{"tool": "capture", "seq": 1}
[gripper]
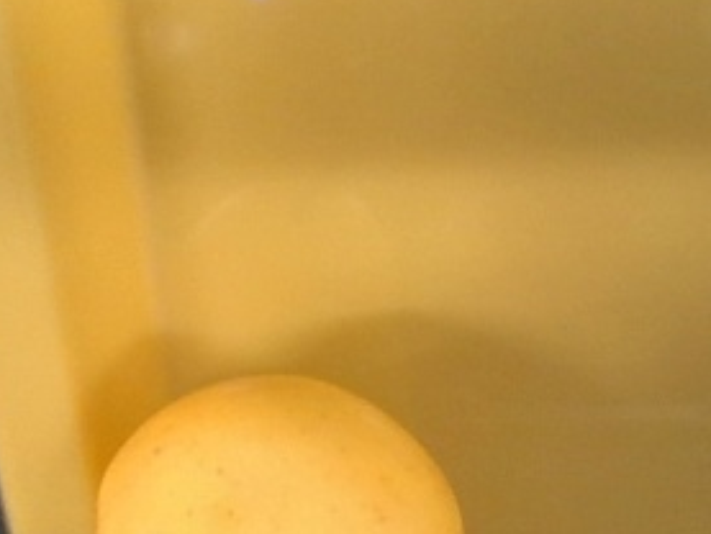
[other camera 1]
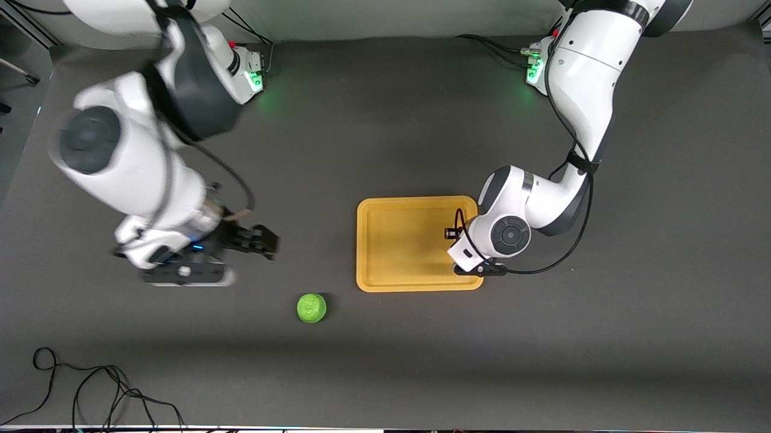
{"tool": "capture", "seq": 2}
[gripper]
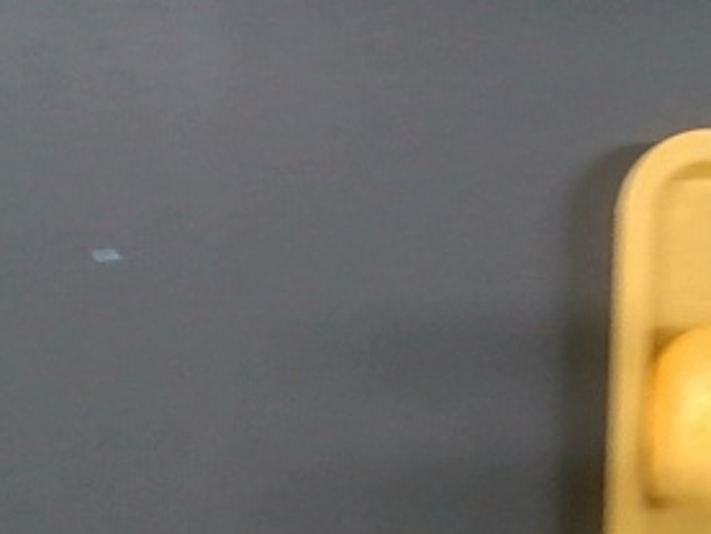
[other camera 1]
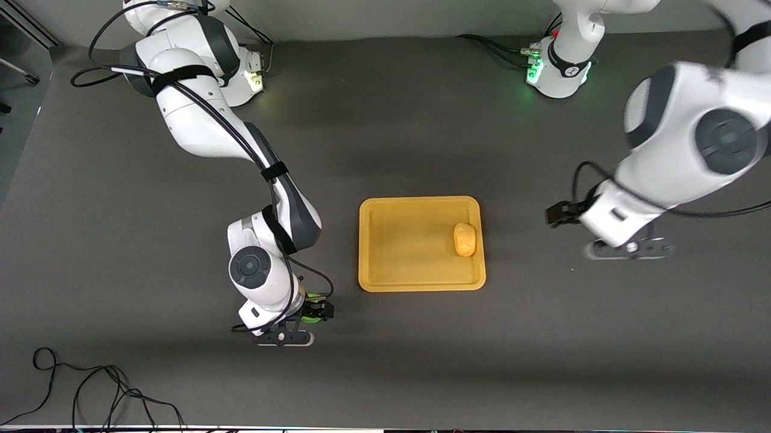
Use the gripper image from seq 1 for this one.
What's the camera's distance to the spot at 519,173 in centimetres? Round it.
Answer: About 17 centimetres.
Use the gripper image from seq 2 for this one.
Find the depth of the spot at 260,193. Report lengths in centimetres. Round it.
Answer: About 47 centimetres.
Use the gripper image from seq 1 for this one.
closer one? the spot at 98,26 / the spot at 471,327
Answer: The spot at 98,26.
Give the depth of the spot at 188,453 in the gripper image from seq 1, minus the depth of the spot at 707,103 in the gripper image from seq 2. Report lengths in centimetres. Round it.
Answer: -34 centimetres.
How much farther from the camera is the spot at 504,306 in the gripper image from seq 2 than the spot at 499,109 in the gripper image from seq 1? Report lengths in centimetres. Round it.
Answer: 32 centimetres.
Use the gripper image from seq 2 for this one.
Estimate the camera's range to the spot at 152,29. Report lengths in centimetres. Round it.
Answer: About 46 centimetres.
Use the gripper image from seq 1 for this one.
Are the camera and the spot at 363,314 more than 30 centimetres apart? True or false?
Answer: False.
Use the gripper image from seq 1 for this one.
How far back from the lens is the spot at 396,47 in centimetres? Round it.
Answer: About 16 centimetres.
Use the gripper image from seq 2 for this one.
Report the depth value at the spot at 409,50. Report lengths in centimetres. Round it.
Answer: About 47 centimetres.
